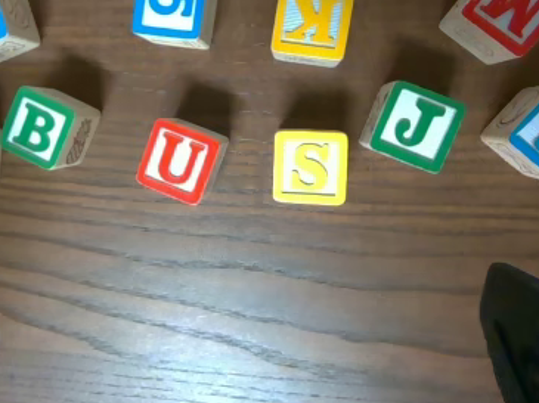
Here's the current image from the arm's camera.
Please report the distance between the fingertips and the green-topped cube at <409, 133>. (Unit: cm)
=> 12.9
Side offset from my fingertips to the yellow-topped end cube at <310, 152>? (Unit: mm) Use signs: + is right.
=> 36
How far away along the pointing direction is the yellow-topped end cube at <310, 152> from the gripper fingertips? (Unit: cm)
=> 10.7
